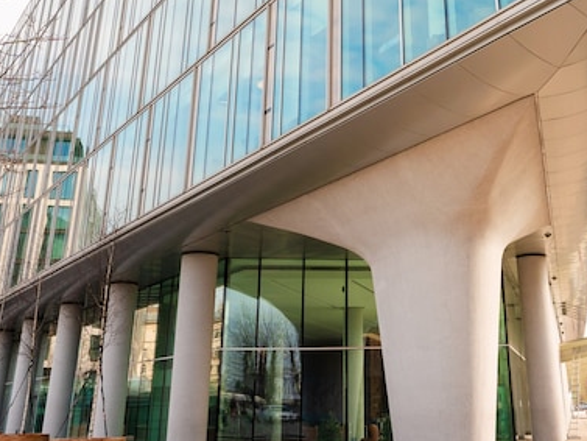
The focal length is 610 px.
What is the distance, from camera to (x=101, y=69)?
23567 mm

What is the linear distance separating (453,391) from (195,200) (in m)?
7.59

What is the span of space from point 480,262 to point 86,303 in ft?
61.6

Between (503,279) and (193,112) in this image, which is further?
(503,279)

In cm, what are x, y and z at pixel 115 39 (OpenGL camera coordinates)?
(-700, 715, -2294)

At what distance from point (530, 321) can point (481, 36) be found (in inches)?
544

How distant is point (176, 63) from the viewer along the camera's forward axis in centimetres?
1836

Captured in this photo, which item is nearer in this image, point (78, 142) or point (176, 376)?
point (176, 376)

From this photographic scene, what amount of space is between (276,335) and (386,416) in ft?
13.3

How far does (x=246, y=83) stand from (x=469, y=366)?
324 inches

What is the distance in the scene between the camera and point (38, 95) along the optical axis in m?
27.9

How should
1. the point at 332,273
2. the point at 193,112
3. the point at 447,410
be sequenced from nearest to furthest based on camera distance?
the point at 447,410
the point at 193,112
the point at 332,273

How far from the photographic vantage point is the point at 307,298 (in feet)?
66.2

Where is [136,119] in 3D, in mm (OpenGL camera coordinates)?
(-5328, 3432, -19908)

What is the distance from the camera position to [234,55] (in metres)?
15.9

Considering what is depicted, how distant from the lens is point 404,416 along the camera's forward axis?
12.2 m

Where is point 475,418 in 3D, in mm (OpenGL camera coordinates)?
(3217, -3528, -11611)

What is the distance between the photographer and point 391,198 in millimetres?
13200

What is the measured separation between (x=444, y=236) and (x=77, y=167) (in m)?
16.3

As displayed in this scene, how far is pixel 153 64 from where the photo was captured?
19737mm

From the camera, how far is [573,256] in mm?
25304

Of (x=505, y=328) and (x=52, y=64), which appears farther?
(x=52, y=64)

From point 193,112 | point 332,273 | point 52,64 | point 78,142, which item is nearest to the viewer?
point 193,112
